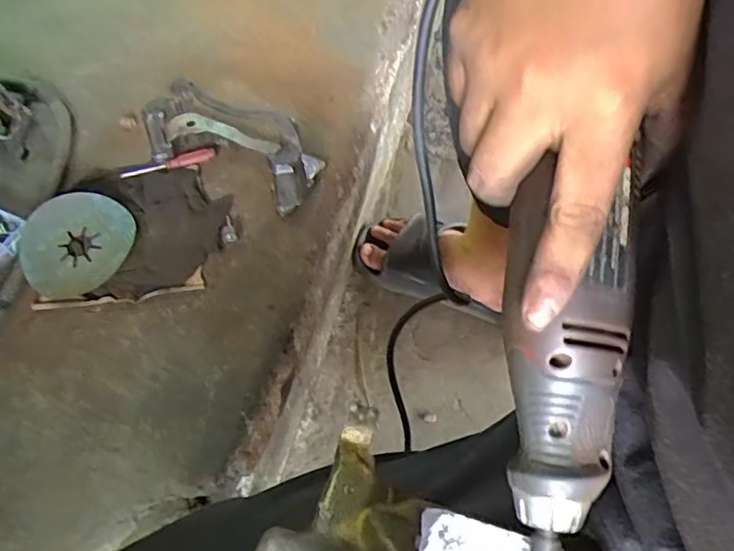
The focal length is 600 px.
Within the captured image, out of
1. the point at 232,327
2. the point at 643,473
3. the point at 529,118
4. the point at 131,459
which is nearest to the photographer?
the point at 529,118

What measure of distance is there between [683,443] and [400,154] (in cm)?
80.0

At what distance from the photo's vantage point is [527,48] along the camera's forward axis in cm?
20.0

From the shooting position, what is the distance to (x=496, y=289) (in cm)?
71.8

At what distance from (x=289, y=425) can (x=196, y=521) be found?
0.43m

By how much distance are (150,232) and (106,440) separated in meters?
0.20

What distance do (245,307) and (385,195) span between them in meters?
0.40

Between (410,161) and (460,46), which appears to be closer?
(460,46)

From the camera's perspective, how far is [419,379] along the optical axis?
0.75m

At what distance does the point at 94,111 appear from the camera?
0.69 meters

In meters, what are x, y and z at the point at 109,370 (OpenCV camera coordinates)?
(-0.226, 0.083, 0.528)

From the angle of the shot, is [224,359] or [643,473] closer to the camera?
[643,473]

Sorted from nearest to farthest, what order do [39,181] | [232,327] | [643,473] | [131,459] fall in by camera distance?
1. [643,473]
2. [131,459]
3. [232,327]
4. [39,181]

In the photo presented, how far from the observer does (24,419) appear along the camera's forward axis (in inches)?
19.73

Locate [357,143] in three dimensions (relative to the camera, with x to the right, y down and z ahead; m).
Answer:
(-0.011, -0.149, 0.674)

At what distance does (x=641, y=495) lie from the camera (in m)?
0.23

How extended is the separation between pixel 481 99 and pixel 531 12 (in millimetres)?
34

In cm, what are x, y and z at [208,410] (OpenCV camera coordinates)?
(-13.1, 11.2, 49.7)

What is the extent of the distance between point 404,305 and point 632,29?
607mm

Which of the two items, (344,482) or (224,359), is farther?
(224,359)

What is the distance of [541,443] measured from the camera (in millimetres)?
225

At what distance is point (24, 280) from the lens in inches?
22.67

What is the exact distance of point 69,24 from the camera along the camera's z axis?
846 mm
